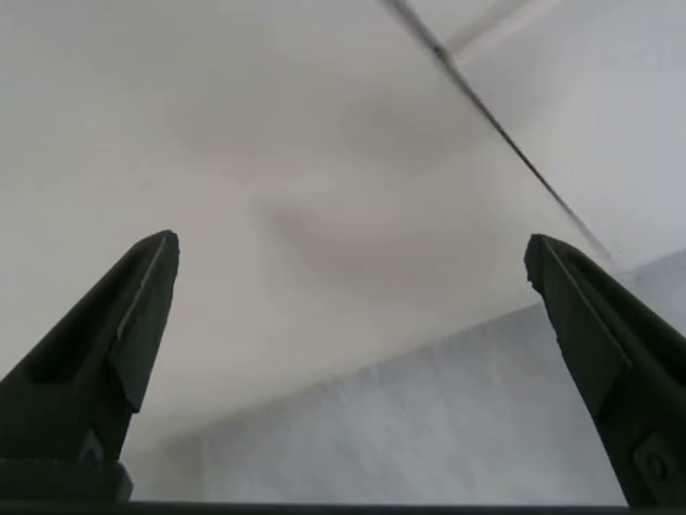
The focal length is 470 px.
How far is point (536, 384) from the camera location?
2.075ft

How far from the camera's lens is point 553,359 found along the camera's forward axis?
0.624 m

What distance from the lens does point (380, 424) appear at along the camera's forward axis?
30.13 inches

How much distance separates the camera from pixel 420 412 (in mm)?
727

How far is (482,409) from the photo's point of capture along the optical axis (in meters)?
0.671

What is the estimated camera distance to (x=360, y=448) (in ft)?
2.561

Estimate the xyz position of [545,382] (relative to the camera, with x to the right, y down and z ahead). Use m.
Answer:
(0.262, 0.163, 0.627)

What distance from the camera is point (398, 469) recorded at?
2.410ft

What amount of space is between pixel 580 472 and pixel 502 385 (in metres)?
0.133

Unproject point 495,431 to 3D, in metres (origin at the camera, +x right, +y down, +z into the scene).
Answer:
(0.207, 0.237, 0.655)

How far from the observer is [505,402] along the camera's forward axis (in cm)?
65.3

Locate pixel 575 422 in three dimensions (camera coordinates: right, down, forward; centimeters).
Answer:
(28.7, 20.5, 59.7)

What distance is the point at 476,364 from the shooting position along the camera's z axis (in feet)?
2.257

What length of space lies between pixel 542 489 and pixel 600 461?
0.270 feet
